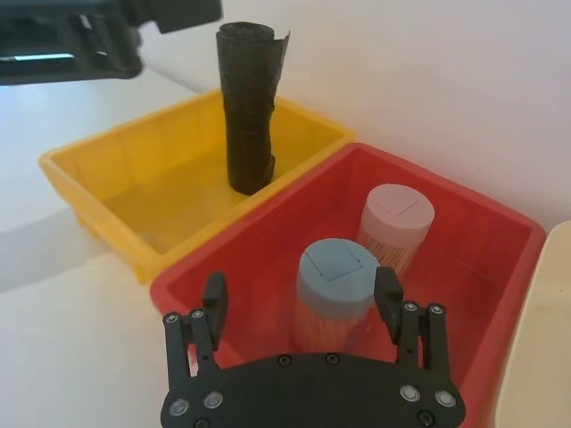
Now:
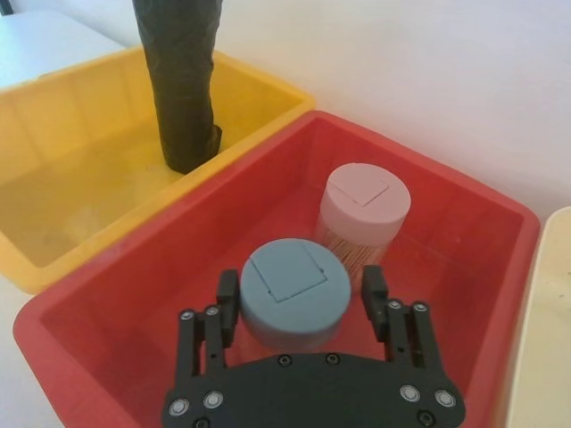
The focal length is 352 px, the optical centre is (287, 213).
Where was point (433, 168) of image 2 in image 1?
[454, 188]
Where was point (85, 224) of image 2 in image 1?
[169, 232]
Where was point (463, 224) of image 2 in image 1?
[481, 235]
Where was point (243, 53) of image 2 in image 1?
[292, 95]
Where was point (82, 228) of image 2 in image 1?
[167, 236]
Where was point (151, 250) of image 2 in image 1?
[233, 247]
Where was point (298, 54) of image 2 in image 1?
[339, 96]
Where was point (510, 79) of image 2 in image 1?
[516, 117]
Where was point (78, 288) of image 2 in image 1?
[187, 270]
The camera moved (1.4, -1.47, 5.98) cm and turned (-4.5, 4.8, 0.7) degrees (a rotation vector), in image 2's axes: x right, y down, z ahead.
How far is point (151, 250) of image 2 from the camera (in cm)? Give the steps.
Match in image 1: (233, 247)
Lens distortion: small
Without the rotation = (233, 247) rotated by (4.5, -4.8, -0.7) degrees = (203, 220)
Disparity in x = 203 - 151 = 52 px
Pixels from centre = 203 - 287 = -84 px
Depth = (focal length * move right - pixels from centre * move ahead) / disparity = (352 * 1.4 - (-84) * 5.98) / 52 = (492.8 - (-502.32)) / 52 = 995.12 / 52 = 19.1 cm
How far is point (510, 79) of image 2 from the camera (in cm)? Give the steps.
Match in image 1: (516, 117)
Lens distortion: small
Without the rotation = (516, 117) rotated by (4.5, -4.8, -0.7) degrees = (480, 90)
Disparity in x = 480 - 510 = -30 px
Pixels from centre = 480 - 287 = 193 px
Depth = (focal length * move right - pixels from centre * move ahead) / disparity = (352 * 1.4 - 193 * 5.98) / (-30) = (492.8 - 1154.14) / (-30) = -661.34 / (-30) = 22.0 cm
